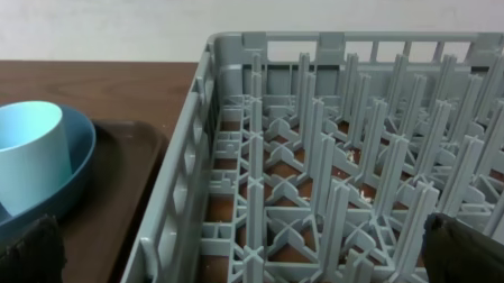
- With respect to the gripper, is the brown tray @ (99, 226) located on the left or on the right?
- Left
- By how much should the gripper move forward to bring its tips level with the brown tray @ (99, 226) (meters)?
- 0.177 meters
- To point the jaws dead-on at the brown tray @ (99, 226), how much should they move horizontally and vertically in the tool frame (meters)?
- 0.120 meters to the left; 0.151 meters down
